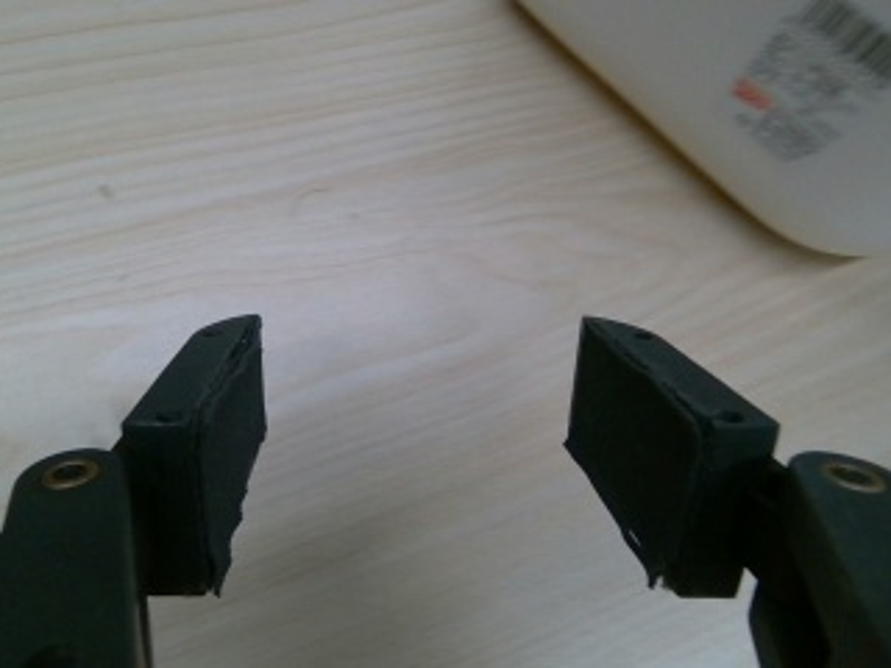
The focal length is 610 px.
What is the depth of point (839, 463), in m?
0.068
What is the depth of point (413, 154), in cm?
18.4
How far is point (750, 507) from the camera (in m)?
0.072
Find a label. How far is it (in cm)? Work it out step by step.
Location: (831, 62)
Endpoints: (772, 37), (858, 116)
Size in pixels = √((858 - 772)² + (116 - 37)²) = 117 px
Real size ≈ 2.9 cm
Distance = focal length · real size / size in pixels = 610 · 2.9 / 117 = 15.1 cm
